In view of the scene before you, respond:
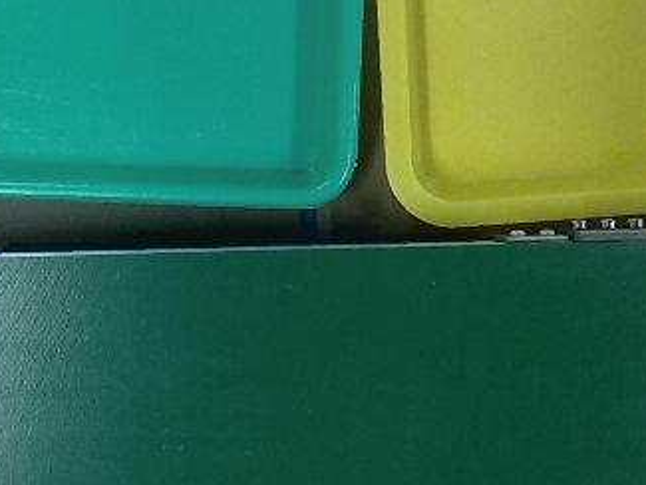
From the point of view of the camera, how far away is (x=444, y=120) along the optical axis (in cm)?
53.5

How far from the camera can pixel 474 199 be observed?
20.21 inches

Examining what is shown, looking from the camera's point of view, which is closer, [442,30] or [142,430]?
[142,430]

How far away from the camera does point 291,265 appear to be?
1.524ft

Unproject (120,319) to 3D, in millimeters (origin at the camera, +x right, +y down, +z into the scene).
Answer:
(-103, 39, 461)

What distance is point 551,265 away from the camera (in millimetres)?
475

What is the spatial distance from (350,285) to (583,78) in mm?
187

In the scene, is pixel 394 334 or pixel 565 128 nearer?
pixel 394 334

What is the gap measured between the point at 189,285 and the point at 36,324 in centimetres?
8.1

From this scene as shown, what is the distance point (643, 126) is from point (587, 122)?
1.23 inches

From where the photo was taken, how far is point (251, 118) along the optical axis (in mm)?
525

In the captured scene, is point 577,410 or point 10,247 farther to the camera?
point 10,247

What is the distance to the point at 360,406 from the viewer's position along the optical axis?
472mm

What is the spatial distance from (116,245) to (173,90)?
3.70 inches

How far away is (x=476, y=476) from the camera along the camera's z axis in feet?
1.572

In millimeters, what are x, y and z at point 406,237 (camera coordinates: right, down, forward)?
(47, -3, 539)

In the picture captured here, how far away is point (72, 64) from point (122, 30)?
34mm

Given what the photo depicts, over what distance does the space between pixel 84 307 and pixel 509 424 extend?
225 millimetres

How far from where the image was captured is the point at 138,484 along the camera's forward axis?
466 mm

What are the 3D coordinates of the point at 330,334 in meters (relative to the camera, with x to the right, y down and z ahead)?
(0.004, 0.047, 0.469)

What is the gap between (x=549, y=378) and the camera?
0.480 metres
